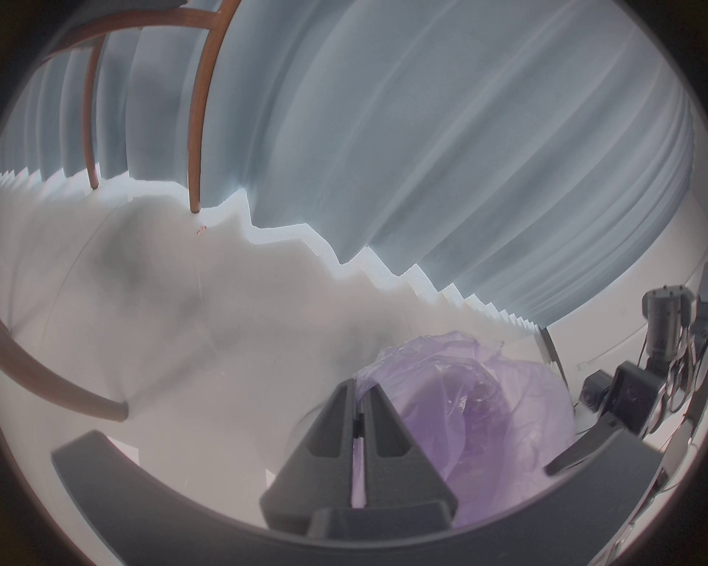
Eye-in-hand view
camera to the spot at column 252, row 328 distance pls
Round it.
About 0.30 metres from the camera.
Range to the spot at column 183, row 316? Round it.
About 0.25 metres from the camera.
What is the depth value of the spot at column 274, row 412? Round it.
Roughly 0.25 metres.
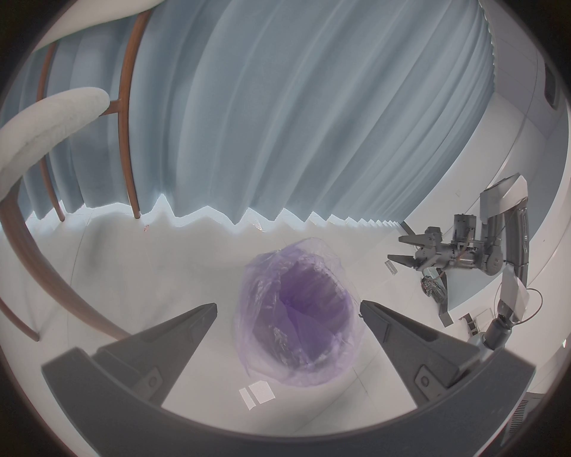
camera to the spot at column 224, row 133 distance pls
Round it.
About 0.41 metres from the camera.
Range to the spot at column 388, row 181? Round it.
About 0.91 metres from the camera.
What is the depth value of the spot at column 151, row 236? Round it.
Roughly 0.42 metres.
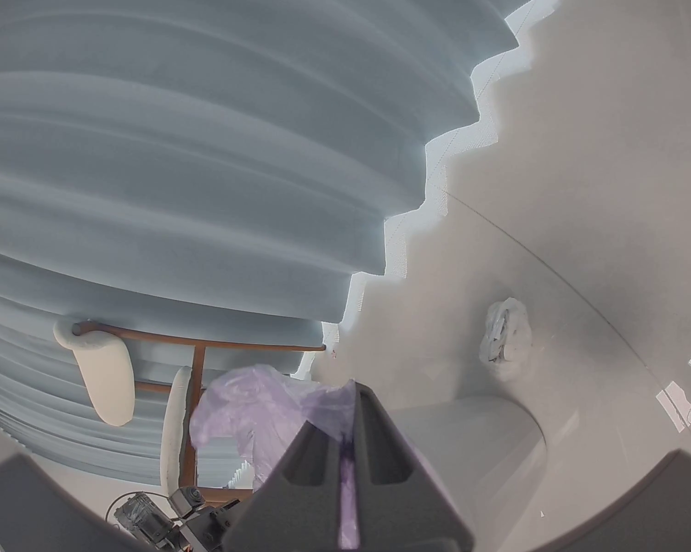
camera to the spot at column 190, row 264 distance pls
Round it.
About 0.45 metres from the camera.
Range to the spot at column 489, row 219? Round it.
About 0.34 metres from the camera.
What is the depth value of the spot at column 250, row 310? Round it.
Roughly 0.53 metres.
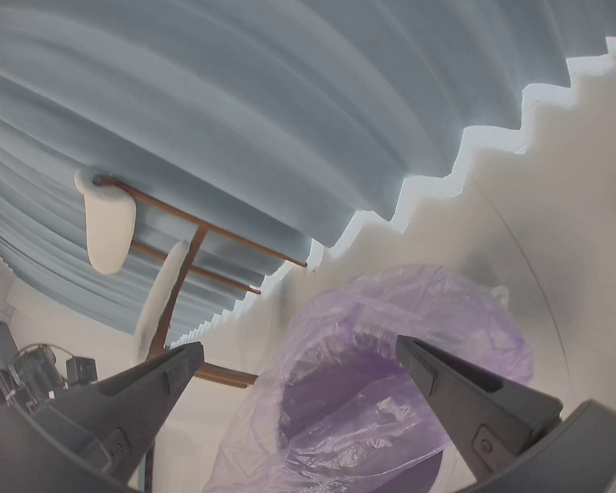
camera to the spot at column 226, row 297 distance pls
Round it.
About 0.99 metres from the camera.
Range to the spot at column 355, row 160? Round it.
About 0.40 metres from the camera.
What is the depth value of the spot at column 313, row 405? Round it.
Roughly 0.22 metres.
